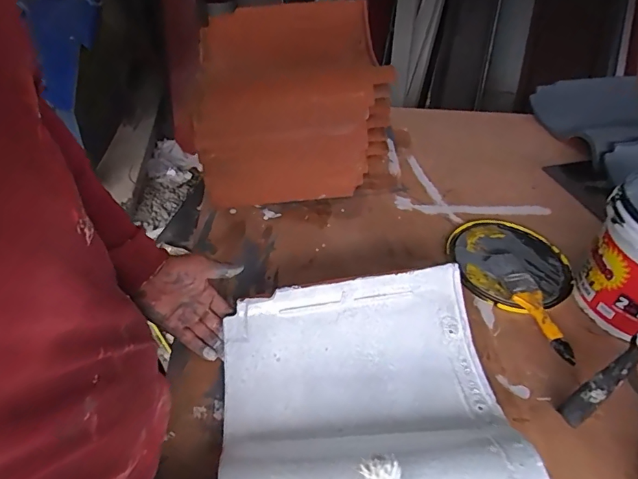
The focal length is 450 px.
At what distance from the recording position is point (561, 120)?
110.3 cm

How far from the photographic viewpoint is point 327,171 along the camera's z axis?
730mm

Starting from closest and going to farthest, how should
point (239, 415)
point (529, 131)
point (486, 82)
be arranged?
point (239, 415), point (529, 131), point (486, 82)

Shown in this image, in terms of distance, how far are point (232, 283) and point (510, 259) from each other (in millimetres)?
445

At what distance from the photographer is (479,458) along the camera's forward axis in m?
0.46

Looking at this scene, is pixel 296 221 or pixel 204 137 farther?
pixel 296 221

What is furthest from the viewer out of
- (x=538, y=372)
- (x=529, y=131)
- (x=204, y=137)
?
(x=529, y=131)

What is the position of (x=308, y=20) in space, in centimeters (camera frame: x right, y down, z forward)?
(-2.0, -41.1, 84.0)

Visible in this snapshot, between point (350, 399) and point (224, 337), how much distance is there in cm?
17.6

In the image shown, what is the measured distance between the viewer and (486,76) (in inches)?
76.70

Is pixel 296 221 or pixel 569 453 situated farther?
pixel 296 221

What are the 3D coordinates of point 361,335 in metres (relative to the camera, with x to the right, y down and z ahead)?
(0.055, 0.124, 0.578)

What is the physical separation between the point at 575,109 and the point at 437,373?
2.880ft

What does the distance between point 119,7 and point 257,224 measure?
182.7cm

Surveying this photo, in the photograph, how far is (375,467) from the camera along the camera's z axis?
39.2 cm

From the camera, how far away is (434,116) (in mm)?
1061

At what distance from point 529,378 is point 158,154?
207.5 centimetres

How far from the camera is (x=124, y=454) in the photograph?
0.36 meters

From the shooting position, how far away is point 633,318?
0.61m

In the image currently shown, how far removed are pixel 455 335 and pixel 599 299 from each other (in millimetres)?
237

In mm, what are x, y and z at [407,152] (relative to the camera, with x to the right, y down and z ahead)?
(191, -189, 968)

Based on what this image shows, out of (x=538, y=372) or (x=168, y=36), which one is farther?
(x=168, y=36)

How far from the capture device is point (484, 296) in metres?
0.68
